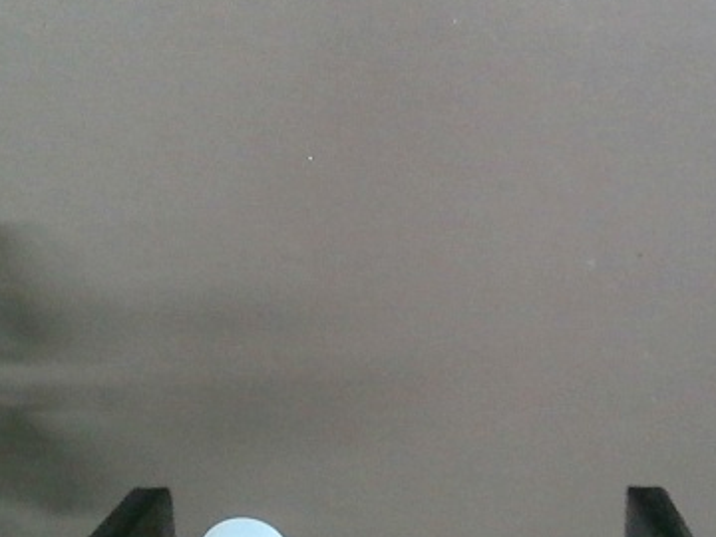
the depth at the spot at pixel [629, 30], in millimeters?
523 millimeters
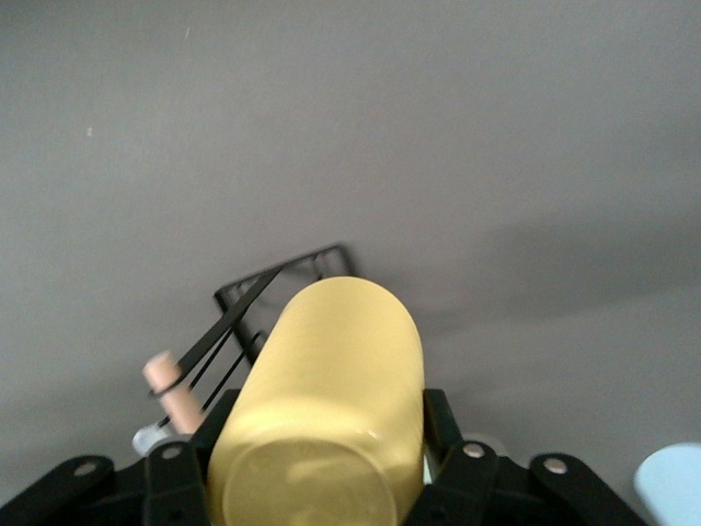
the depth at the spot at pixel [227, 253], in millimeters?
384 millimeters
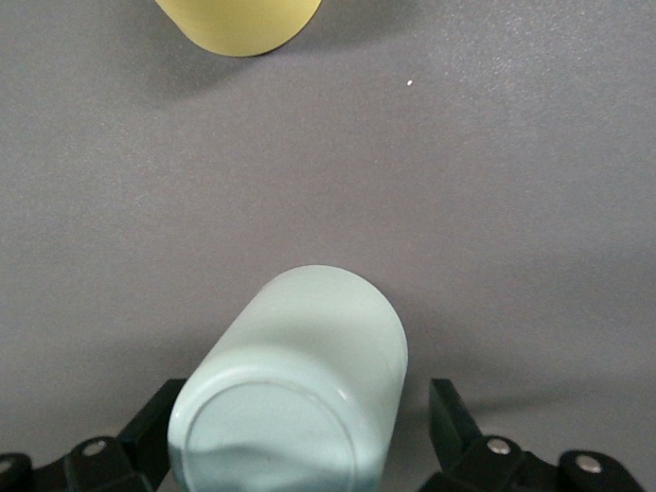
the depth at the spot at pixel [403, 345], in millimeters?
170 millimeters
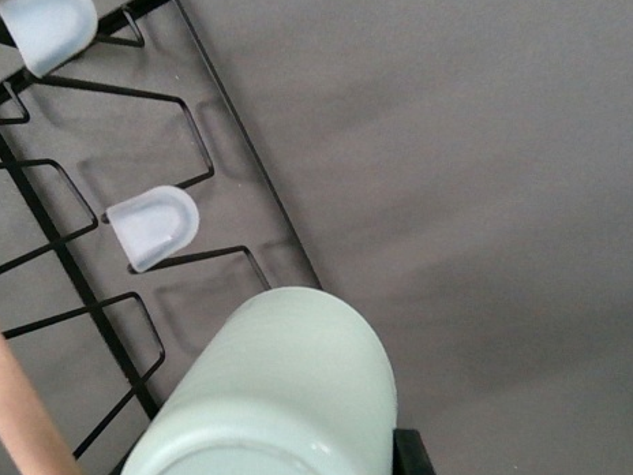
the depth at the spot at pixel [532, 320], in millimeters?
312 millimeters
